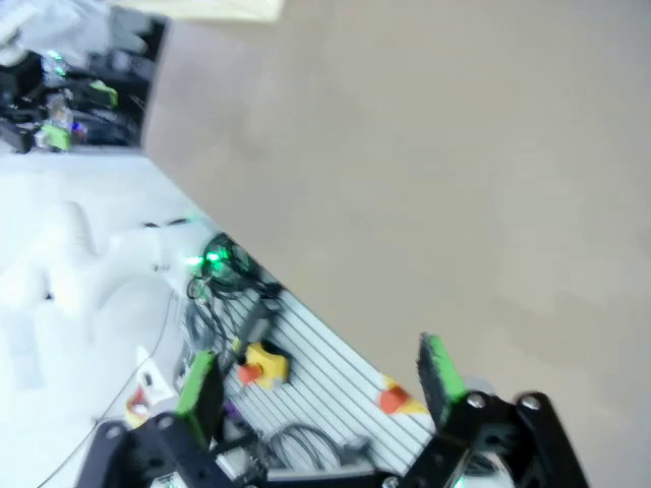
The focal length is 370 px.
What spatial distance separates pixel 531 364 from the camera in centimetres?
36.9

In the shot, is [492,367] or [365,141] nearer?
[492,367]

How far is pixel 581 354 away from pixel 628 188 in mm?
173

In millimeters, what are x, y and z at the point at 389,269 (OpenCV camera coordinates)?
(81, 25, 463)

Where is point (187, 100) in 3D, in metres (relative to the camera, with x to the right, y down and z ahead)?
(-0.292, -0.318, 0.691)

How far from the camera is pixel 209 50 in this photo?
630 millimetres

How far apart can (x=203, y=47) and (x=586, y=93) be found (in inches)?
26.73

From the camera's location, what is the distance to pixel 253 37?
55.6 centimetres

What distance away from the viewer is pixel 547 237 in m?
0.359

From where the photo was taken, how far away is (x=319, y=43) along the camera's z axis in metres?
0.481

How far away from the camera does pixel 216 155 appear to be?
0.640 metres

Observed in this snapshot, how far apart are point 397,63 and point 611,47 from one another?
0.265 m

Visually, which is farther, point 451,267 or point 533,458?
point 451,267

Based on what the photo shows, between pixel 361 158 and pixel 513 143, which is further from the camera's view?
pixel 361 158

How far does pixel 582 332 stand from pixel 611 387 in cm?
6.8

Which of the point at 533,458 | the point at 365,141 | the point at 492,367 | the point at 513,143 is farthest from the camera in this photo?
the point at 365,141

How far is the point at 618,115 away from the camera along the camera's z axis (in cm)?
25.6

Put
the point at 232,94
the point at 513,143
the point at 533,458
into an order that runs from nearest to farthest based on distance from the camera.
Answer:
the point at 533,458 → the point at 513,143 → the point at 232,94

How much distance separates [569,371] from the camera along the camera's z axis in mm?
315

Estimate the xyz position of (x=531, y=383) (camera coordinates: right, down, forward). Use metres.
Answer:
(0.243, 0.157, 0.366)

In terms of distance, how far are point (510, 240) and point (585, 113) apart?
0.168 meters

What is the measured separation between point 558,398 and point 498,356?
3.75 inches

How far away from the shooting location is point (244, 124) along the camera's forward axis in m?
0.586
